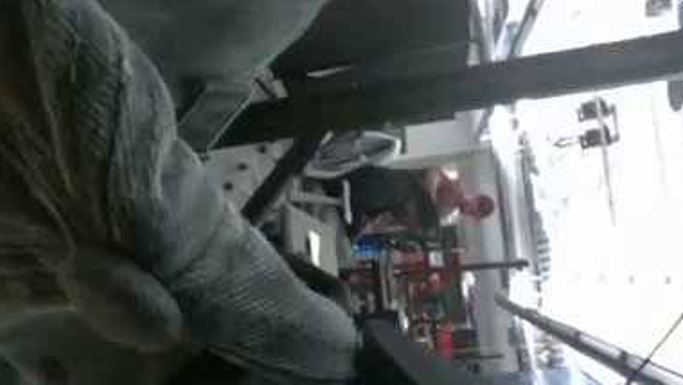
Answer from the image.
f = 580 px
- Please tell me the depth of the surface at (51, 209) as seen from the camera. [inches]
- Around 3.4 inches
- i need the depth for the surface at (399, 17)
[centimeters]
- Around 385.7 centimeters
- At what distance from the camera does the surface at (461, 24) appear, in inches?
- Around 150.1 inches
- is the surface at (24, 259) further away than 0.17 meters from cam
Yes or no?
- No
